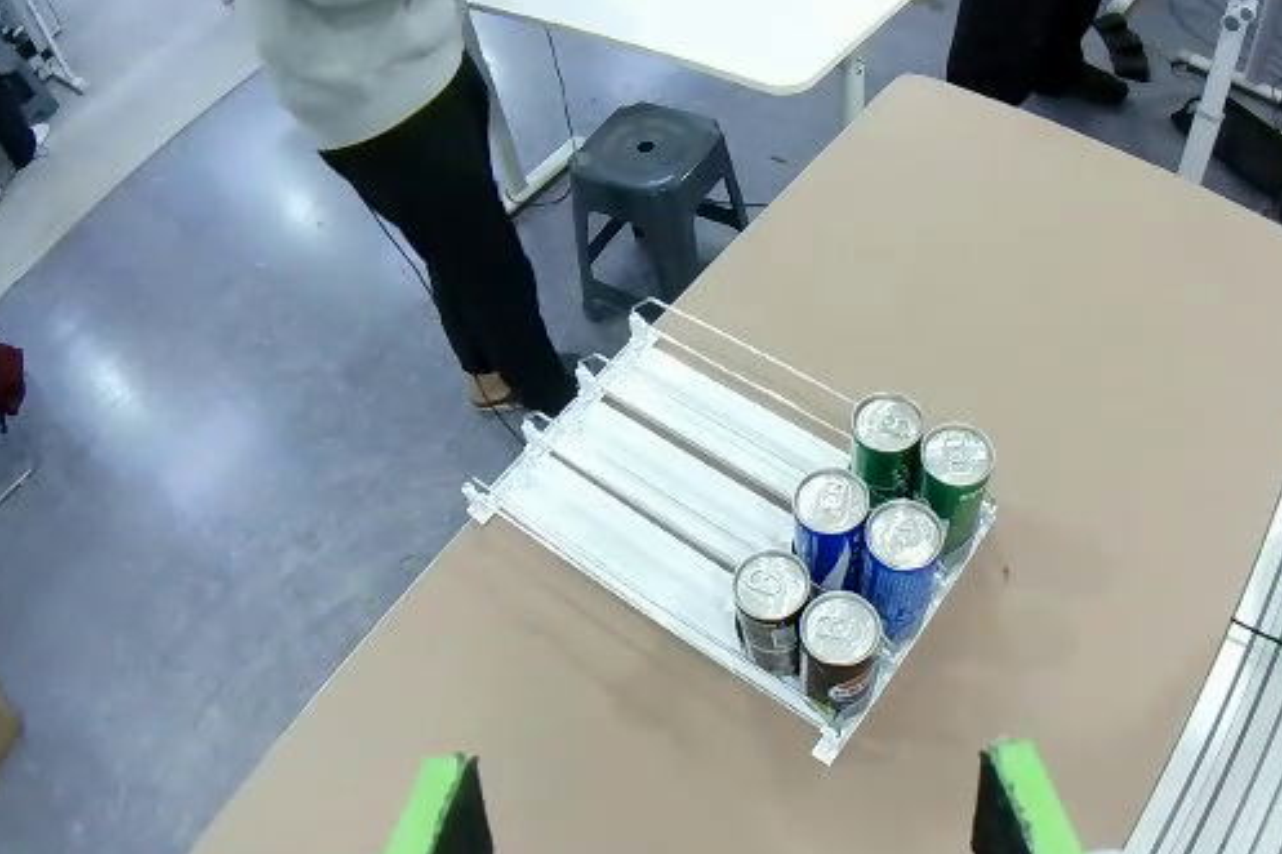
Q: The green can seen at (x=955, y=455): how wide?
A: ~47 millimeters.
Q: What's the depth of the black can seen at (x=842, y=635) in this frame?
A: ~583 millimeters.
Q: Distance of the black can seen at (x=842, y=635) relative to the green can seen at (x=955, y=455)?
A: ~150 millimeters.
